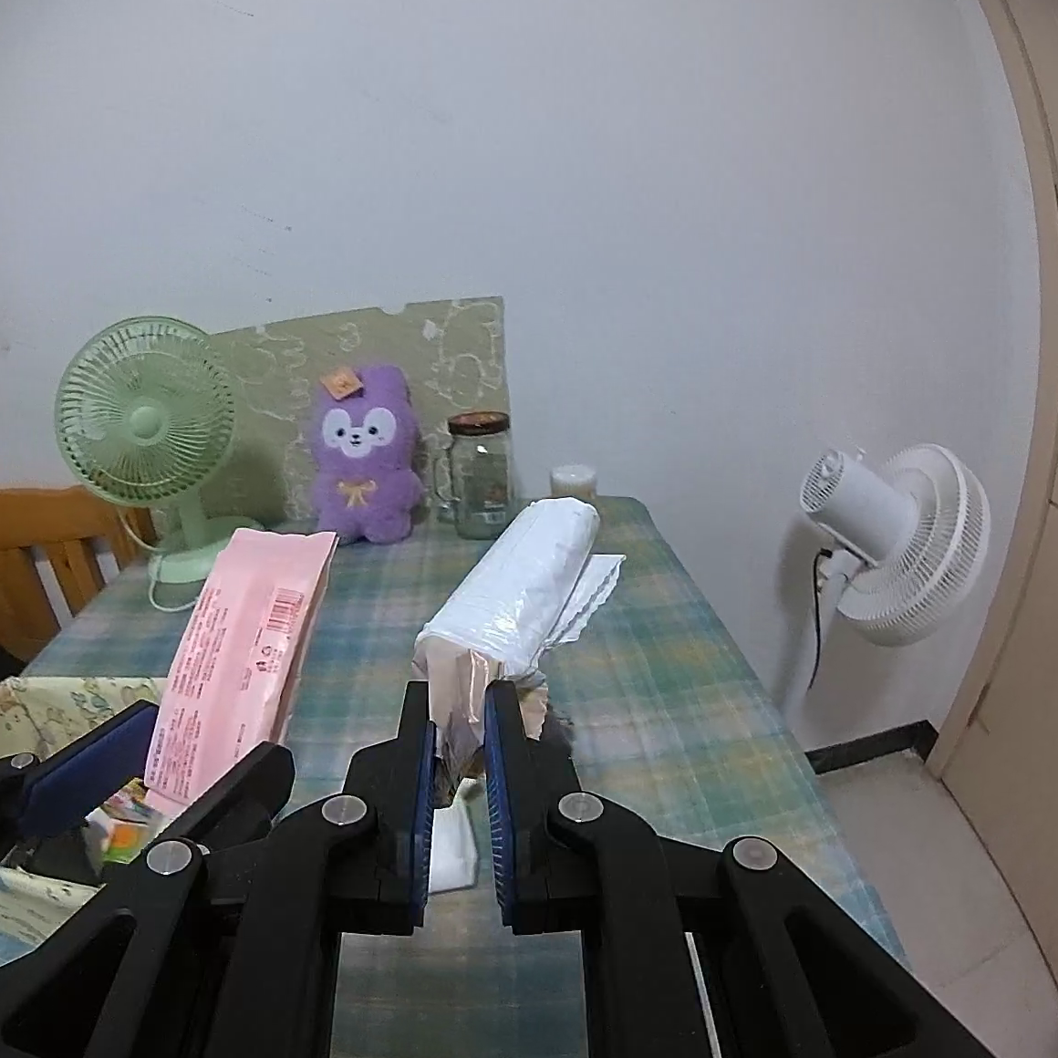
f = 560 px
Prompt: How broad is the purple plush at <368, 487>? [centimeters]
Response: approximately 12.3cm

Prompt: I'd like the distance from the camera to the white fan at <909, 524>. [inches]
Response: approximately 21.7in

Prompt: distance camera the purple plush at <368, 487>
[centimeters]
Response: approximately 65.8cm

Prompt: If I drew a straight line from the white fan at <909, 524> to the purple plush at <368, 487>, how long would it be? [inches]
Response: approximately 27.5in

